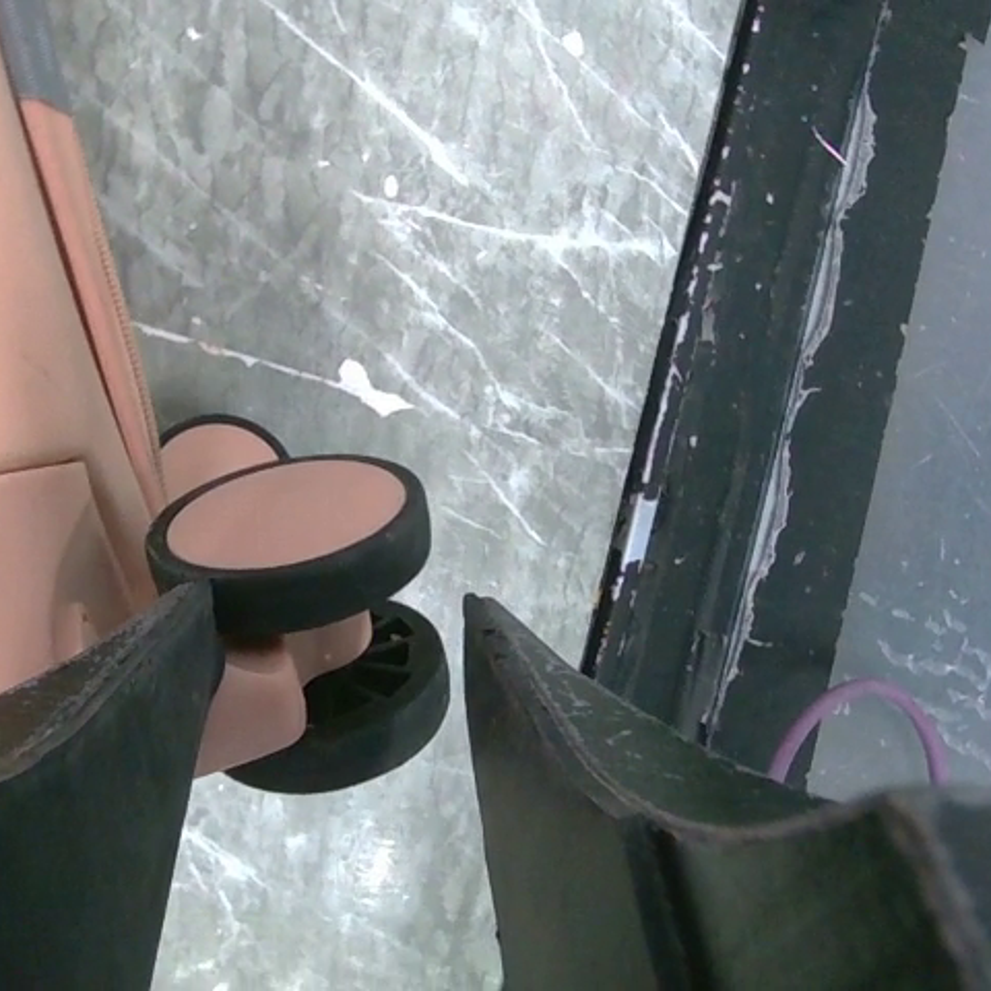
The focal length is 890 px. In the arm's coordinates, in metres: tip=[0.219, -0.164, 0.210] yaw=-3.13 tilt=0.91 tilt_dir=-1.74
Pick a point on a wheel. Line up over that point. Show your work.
Wheel: pixel (378, 702)
Where the gripper would land: (328, 603)
Error right in the picture ≈ 0.014 m
Error up in the picture ≈ -0.021 m
Picture right, in the arm's axes = (cos(yaw), sin(yaw)) = (cos(-3.13), sin(-3.13)) = (-1.000, -0.012)
Picture up, in the arm's axes = (-sin(yaw), cos(yaw)) = (0.012, -1.000)
Move = error right * picture right + error up * picture up = 0.014 * (-1.000, -0.012) + (-0.021) * (0.012, -1.000) = (-0.014, 0.021) m
Goal = tip + move = (0.219, -0.164) + (-0.014, 0.021) = (0.205, -0.143) m
Length of the move = sqrt((-0.014)^2 + 0.021^2) = 0.025 m
Lined up already (within 0.02 m)? 0.025 >= 0.02, so no
